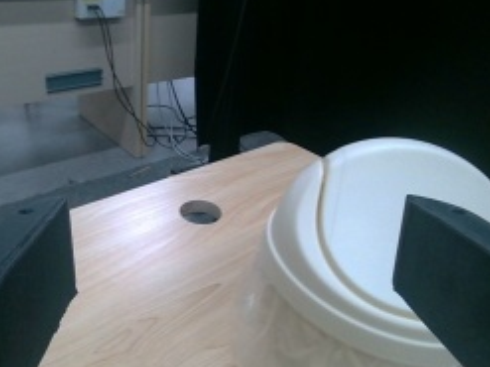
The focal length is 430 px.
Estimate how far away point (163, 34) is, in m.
1.656
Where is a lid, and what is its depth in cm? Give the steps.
Position in the image: (334, 223)
Edges: (339, 338), (431, 146)
Span in the image = √((431 - 339)² + (338 - 146)²) = 213 px
Real span ≈ 10.7 cm
Distance = focal length · real span / span in the image = 430 · 10.7 / 213 = 21.6 cm
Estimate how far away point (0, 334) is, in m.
0.067
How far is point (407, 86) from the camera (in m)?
1.042
